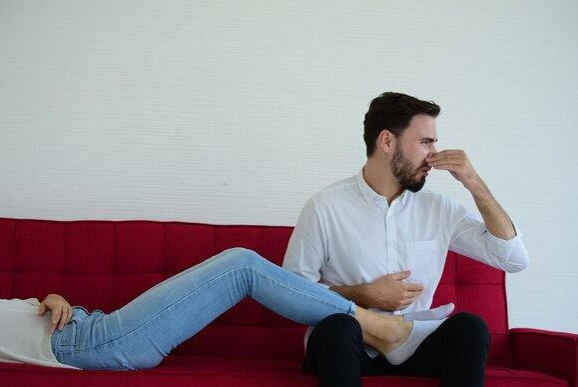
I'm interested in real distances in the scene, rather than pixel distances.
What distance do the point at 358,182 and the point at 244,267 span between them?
0.61m

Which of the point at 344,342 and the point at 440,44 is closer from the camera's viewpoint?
the point at 344,342

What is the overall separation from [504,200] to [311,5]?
1.23 m

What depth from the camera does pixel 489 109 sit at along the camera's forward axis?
327cm

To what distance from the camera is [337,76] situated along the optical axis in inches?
126

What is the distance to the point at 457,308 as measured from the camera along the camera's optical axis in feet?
9.05

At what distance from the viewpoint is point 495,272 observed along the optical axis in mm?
2786

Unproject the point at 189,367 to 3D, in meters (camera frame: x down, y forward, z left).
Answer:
(0.53, 2.19, 0.30)

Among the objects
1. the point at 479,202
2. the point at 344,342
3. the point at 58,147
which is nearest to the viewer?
the point at 344,342

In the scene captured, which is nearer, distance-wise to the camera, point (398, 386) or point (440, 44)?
point (398, 386)

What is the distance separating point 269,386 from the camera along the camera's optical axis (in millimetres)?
2029

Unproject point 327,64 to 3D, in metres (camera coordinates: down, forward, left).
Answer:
(-0.57, 3.21, -0.17)

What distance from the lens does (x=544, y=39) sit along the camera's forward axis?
3.34m

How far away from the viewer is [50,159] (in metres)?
3.06

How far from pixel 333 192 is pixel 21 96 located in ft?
4.78

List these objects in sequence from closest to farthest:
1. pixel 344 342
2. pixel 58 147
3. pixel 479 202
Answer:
pixel 344 342 < pixel 479 202 < pixel 58 147

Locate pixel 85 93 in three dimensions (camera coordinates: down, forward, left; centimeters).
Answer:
(-43, 308, 87)

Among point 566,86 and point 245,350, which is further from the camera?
point 566,86

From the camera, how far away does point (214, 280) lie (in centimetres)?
216

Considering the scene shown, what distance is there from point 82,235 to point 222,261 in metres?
0.78

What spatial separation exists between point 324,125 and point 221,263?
1186mm

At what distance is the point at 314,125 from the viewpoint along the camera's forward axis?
318 centimetres

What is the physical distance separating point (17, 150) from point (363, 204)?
1.52 m
